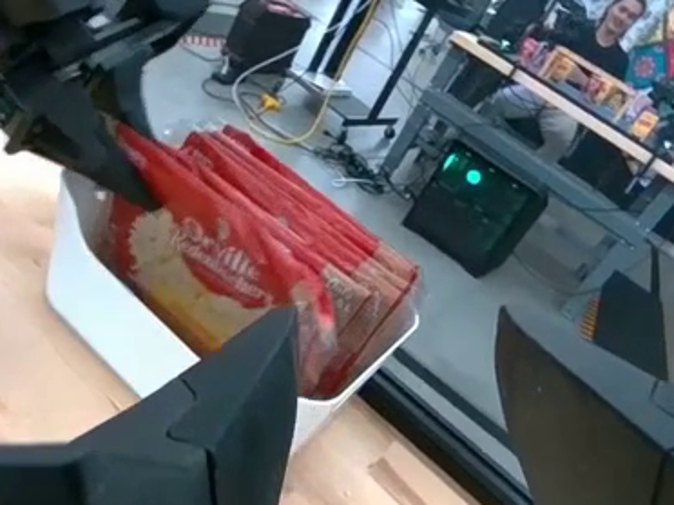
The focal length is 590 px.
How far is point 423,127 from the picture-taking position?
299.7 cm

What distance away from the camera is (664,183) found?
102.66 inches

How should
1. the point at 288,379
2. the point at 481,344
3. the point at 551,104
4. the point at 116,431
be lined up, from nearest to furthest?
the point at 116,431
the point at 288,379
the point at 481,344
the point at 551,104

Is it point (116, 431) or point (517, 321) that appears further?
point (517, 321)

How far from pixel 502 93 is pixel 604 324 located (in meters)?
1.140

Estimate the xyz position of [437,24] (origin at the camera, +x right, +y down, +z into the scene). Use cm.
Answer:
(55.9, -126.7, 320.2)

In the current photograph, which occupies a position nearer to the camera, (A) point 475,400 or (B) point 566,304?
(A) point 475,400

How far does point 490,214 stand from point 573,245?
98.5 cm

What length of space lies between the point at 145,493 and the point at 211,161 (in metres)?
0.325

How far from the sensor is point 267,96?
3198 mm

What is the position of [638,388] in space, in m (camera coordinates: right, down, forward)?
(0.037, 0.017, 0.072)

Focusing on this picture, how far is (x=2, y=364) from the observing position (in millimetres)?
300

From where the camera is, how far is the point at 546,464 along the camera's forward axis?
0.084 metres

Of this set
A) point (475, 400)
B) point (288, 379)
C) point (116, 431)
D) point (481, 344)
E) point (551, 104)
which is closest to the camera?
point (116, 431)

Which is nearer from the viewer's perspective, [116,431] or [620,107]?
[116,431]

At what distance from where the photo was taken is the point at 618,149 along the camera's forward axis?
103.20 inches

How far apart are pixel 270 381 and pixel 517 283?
2.733 metres

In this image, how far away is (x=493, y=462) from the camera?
0.382m

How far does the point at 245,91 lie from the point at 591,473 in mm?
3266

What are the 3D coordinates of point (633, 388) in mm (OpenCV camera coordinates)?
(36, 17, 72)

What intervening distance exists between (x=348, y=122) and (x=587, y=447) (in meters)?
3.226

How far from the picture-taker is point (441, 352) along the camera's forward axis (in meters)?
1.964

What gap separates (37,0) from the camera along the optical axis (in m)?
0.246
